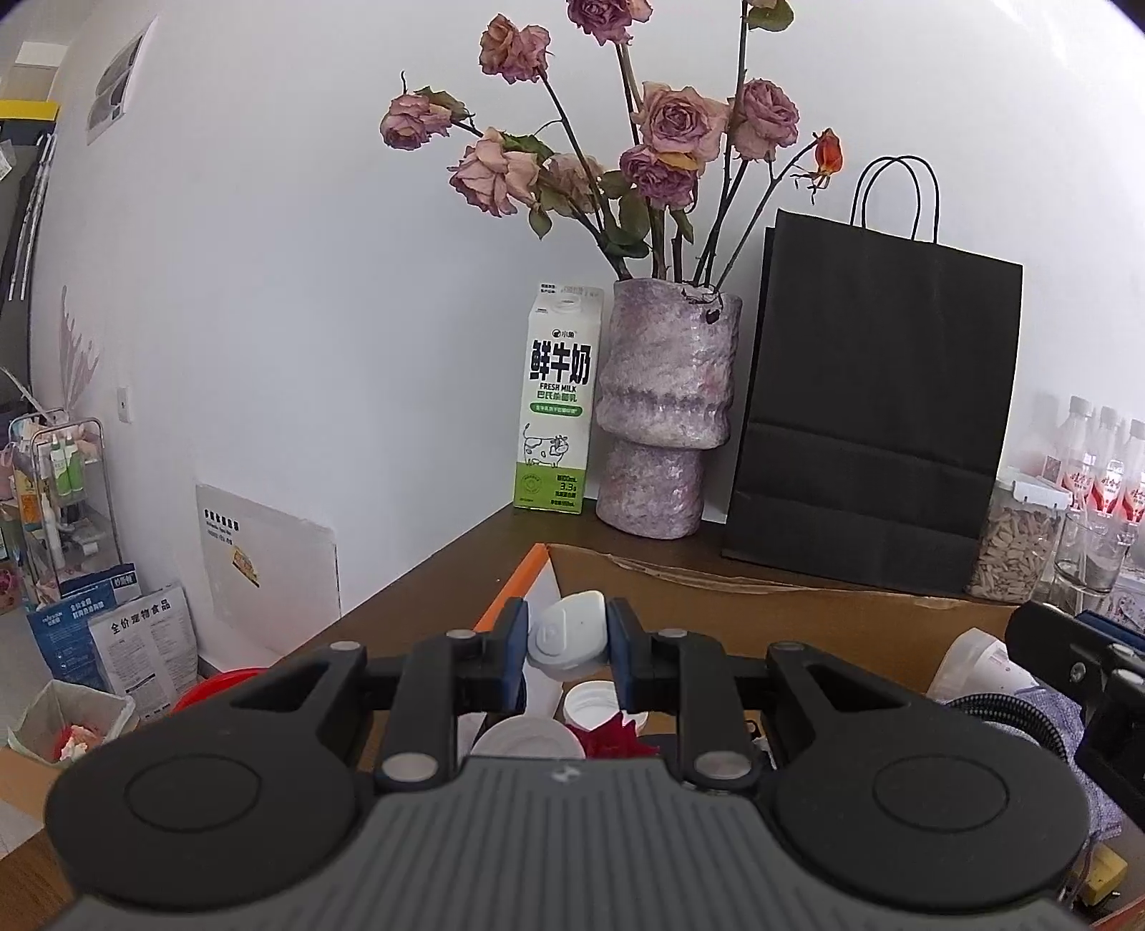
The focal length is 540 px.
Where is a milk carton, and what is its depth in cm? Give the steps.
Location: (562, 357)
Endpoints: (547, 509), (568, 286)
Apparent size = √((568 − 547)² + (509 − 286)²) = 224 px
Real size ≈ 23.1 cm
Depth = focal length × real size ÷ apparent size = 540 × 23.1 ÷ 224 = 55.7 cm
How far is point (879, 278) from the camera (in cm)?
39.8
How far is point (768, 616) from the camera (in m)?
0.277
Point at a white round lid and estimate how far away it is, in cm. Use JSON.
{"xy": [538, 738], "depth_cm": 15.8}
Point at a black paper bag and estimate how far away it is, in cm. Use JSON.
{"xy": [888, 341], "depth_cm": 40.4}
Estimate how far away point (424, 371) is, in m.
0.684
